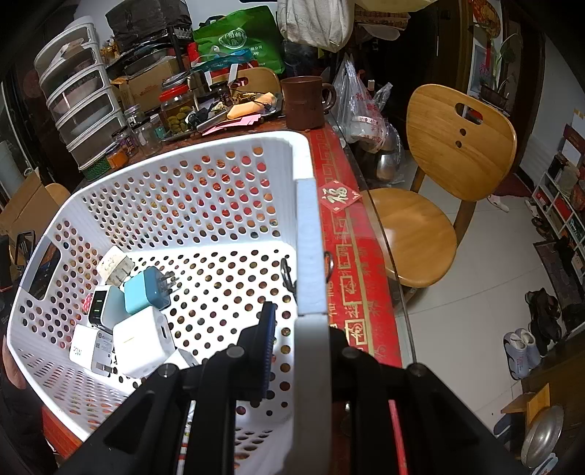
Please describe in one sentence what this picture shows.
A white perforated basket holding several white plug-like items and one teal one stands on a cluttered table with a red patterned covering, with a wooden chair on the tiled floor nearby and dark gripper fingers at the bottom edge.
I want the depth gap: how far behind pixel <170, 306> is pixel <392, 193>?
61.3 centimeters
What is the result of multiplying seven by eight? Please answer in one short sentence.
Seven multiplied by eight is fifty-six.
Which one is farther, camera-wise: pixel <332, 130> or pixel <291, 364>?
pixel <332, 130>
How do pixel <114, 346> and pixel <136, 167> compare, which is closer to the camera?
pixel <114, 346>
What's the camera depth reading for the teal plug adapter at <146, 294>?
18.4 centimeters
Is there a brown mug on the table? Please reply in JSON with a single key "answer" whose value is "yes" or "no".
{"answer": "yes"}
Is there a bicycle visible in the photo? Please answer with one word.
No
